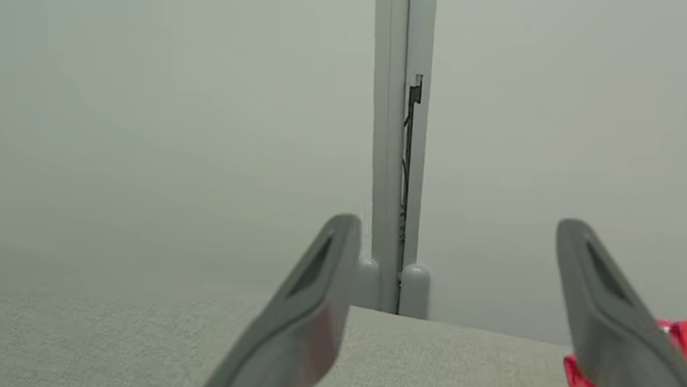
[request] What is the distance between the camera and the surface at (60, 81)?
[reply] 31.1 inches
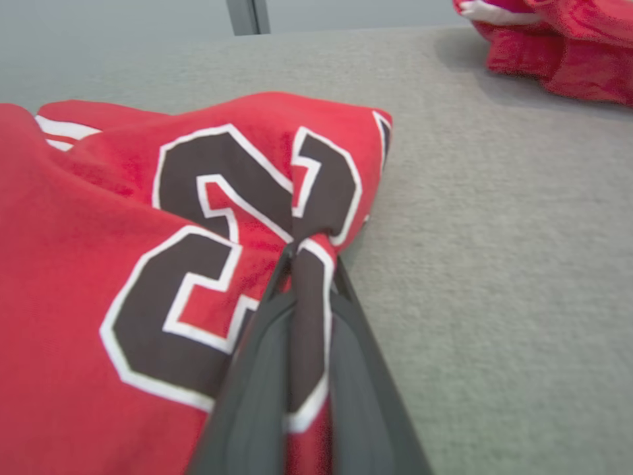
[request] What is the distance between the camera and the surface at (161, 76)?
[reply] 8.9 inches
